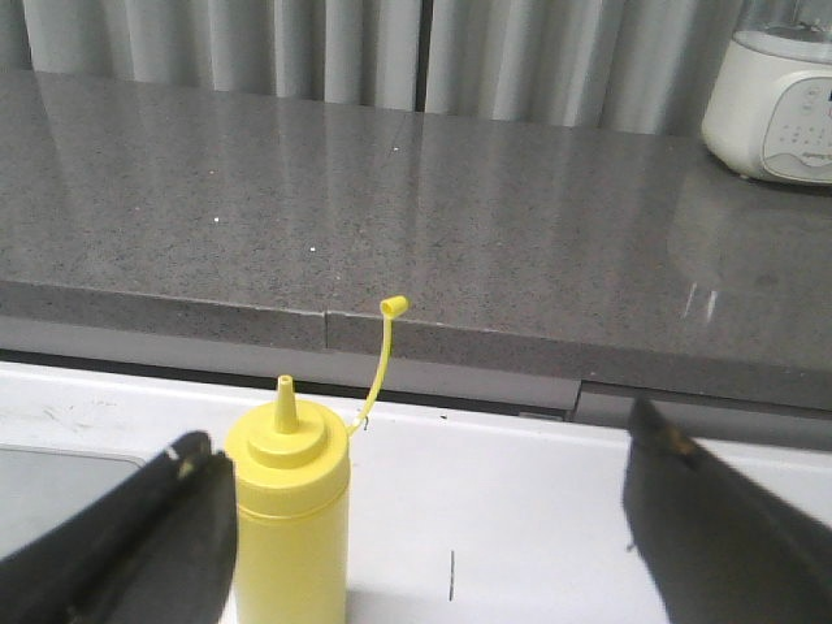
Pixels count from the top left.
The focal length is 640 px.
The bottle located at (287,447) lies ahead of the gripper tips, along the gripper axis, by 15.1cm.
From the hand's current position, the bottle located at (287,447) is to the left.
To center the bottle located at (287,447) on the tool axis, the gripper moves 6.1cm left and 9.6cm down.
